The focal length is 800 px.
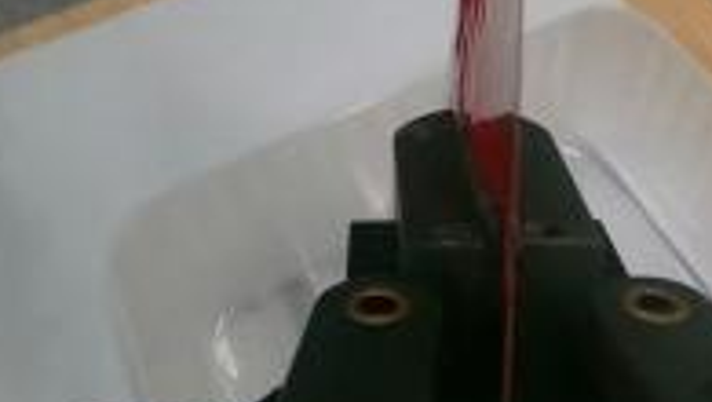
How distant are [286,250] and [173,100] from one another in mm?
129

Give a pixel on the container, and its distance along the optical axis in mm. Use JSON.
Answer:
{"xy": [648, 151], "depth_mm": 353}

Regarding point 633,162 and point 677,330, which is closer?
point 677,330

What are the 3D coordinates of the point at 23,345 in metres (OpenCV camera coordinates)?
(-0.150, 0.064, 0.374)

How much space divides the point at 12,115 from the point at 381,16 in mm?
210

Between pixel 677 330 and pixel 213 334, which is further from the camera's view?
pixel 213 334

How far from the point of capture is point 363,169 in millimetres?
334

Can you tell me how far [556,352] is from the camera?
8.0 centimetres

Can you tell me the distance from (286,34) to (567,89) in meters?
0.169

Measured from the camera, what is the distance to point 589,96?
36.1cm

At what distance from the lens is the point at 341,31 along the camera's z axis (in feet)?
1.462

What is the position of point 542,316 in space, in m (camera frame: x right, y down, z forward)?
(0.019, 0.011, 0.079)

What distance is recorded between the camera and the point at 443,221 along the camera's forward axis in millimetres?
87

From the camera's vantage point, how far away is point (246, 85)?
1.425ft

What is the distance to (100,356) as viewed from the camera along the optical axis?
0.368 m

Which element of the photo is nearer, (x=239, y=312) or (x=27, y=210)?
(x=239, y=312)

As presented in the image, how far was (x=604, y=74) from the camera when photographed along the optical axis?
0.346m

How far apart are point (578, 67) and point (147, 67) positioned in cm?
23.9
